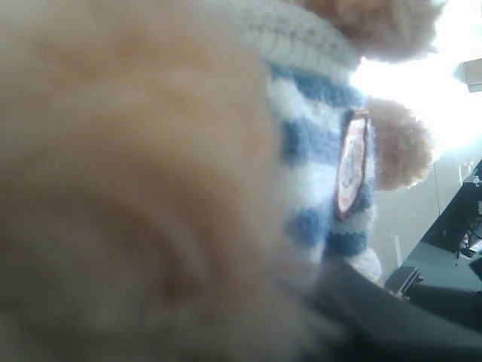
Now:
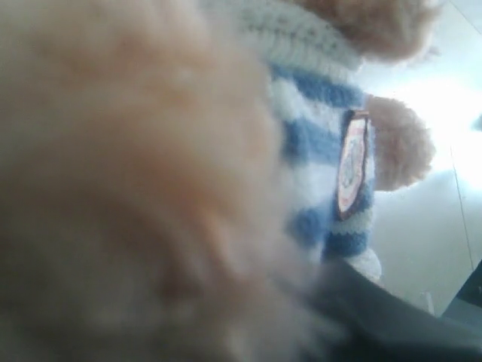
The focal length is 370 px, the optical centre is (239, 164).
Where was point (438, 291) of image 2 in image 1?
[406, 234]
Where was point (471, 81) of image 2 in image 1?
[449, 26]
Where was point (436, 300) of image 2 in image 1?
[404, 242]
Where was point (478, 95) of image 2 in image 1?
[455, 41]
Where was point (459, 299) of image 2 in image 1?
[425, 243]
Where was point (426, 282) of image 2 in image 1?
[395, 225]
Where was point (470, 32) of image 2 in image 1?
out of view
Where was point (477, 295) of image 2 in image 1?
[442, 239]
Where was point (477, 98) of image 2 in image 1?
[453, 44]
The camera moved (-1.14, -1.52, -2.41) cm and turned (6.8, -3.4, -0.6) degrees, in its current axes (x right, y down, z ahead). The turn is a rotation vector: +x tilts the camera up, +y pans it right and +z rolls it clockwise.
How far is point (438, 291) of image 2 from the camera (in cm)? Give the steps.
Same point in image 1: (406, 234)
Lens distortion: small
Corrected for the turn = (406, 234) rotated by (-6.8, 3.4, 0.6) degrees = (438, 286)
Shift in y = 286 - 291 = -5 px, too small to triangulate
Depth by eye: about 59.9 cm
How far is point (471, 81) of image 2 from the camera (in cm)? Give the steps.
Same point in image 1: (449, 26)
Lens distortion: small
Corrected for the turn = (449, 26) rotated by (-6.8, 3.4, 0.6) degrees = (472, 72)
Shift in y = 72 - 81 = -9 px, too small to triangulate
Depth by eye: about 103.9 cm
